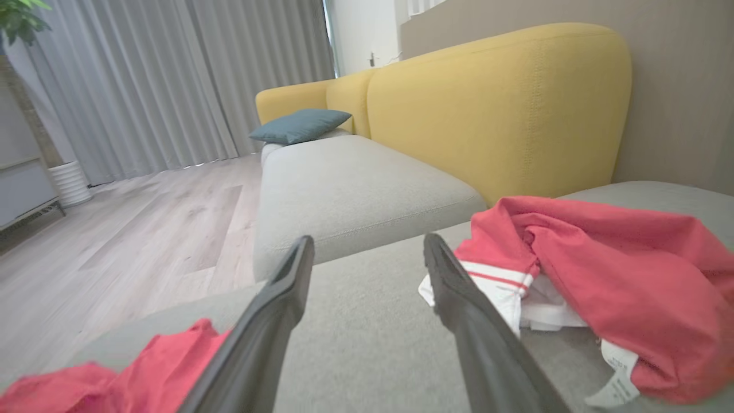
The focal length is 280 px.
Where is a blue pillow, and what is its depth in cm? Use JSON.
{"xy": [296, 128], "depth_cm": 155.9}
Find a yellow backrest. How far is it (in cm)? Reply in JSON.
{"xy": [500, 108], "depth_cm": 61.5}
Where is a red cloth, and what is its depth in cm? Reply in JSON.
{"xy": [635, 264], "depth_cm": 23.5}
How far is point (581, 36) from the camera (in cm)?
53.3
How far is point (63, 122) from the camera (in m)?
2.789
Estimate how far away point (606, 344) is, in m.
0.204
